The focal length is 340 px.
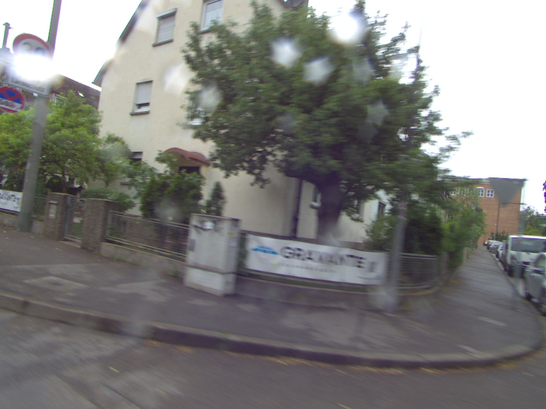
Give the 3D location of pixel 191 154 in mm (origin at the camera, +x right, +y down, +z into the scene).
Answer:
(-2561, -1497, 10642)

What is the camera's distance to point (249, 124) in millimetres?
5421

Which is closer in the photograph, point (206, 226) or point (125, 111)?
point (206, 226)

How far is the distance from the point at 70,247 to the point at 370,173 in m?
6.90

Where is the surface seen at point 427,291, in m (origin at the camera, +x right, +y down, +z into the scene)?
(3.15, 1.71, 6.82)

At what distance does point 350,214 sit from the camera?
9287 mm

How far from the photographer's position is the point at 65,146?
10.5 m

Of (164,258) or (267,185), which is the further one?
(267,185)

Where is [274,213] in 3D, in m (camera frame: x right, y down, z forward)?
(0.03, 0.25, 9.62)

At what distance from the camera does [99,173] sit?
11902 mm

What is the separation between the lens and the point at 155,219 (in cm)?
691

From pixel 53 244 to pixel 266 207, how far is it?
539cm

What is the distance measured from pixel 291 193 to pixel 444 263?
185 inches

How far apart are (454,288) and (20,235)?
11840 millimetres

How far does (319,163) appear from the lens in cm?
500

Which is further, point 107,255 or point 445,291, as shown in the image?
point 445,291

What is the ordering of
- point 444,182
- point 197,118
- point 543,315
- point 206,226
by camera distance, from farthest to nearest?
point 543,315, point 197,118, point 444,182, point 206,226

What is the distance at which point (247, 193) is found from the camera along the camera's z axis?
1021 centimetres

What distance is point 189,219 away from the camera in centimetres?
642

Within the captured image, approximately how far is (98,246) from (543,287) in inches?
419

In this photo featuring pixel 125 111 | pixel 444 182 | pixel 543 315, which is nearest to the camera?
pixel 444 182

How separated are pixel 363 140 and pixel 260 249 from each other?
2.53m

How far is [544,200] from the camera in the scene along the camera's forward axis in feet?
197
